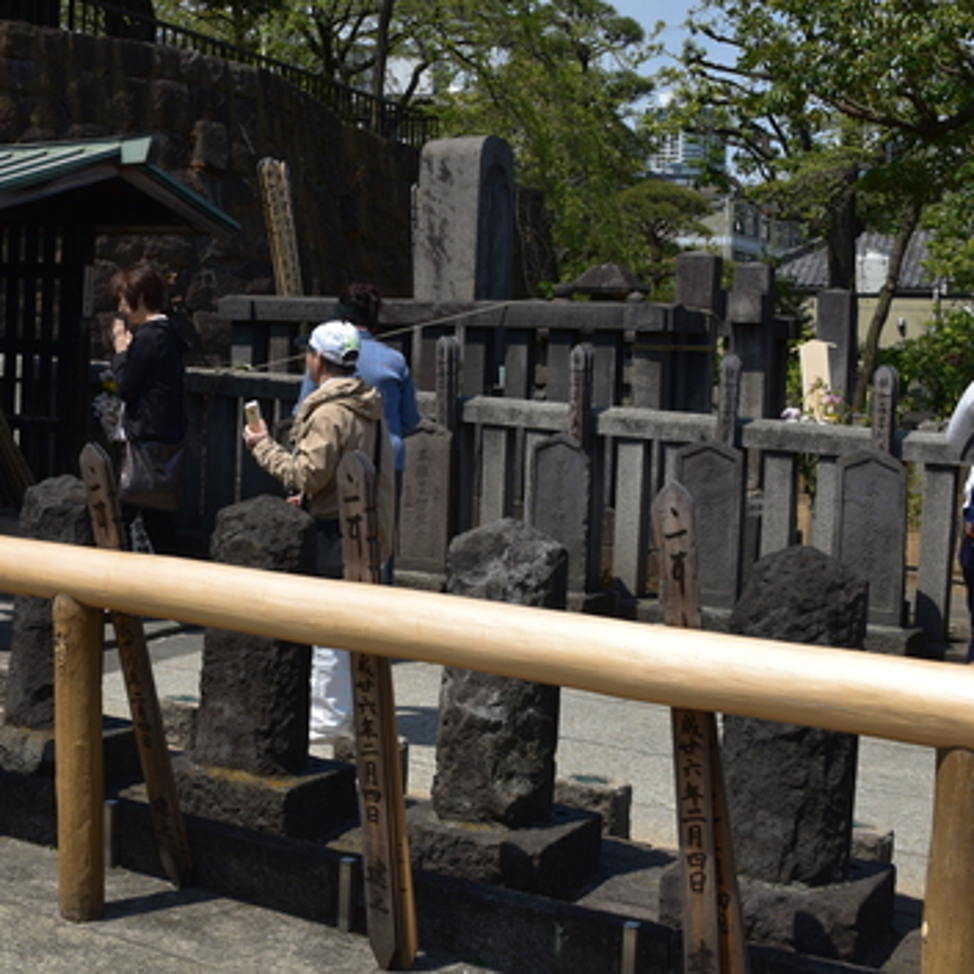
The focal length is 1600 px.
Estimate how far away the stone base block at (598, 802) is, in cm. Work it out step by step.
Opposite edges: (554, 800), (632, 800)
Real size ≈ 20.9 cm
Size in pixels = 632 - 554 = 78 px
Depth = focal length × real size / size in pixels = 1600 × 20.9 / 78 = 428.7 cm
